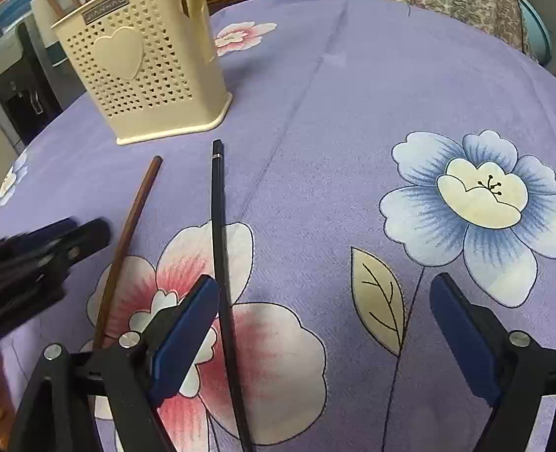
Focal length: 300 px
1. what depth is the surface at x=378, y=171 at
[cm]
The camera is 19.4 cm from the surface at x=378, y=171.
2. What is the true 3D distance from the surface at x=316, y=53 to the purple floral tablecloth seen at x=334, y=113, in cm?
They're about 13.3 cm apart.
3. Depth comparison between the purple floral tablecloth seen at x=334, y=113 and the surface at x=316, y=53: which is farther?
My answer is the surface at x=316, y=53.
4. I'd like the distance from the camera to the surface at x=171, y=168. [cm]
24.6 cm or so.
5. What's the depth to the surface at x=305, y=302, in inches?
Its depth is about 6.1 in.
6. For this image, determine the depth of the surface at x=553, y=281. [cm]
11.7 cm, roughly.
